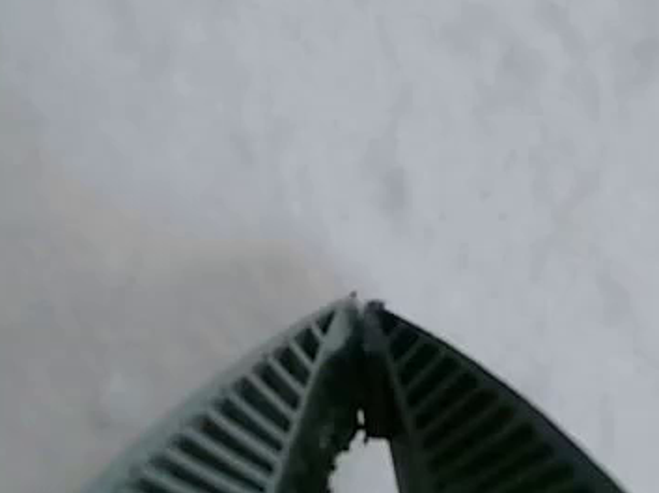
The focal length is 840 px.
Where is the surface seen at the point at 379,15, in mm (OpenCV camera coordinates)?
(9, -41, 147)

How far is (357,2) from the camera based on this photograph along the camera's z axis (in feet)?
0.485

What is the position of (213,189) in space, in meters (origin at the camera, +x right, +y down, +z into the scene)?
(-0.020, -0.010, 0.152)

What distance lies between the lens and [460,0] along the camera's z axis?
142 mm

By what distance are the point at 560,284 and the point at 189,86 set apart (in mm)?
74

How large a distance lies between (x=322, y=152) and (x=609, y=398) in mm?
64

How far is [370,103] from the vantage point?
14.8cm

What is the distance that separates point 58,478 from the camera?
0.503 feet

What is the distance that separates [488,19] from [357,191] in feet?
0.123

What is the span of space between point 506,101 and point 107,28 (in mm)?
71

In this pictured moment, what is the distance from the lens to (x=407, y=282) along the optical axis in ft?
0.480

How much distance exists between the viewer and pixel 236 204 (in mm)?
152

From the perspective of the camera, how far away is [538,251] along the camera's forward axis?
0.139 metres

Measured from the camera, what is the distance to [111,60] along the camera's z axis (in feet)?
0.491

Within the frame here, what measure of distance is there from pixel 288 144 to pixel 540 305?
52 mm

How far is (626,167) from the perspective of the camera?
0.138m

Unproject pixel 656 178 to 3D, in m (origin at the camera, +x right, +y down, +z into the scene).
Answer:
(0.055, -0.011, 0.138)

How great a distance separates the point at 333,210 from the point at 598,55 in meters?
0.054
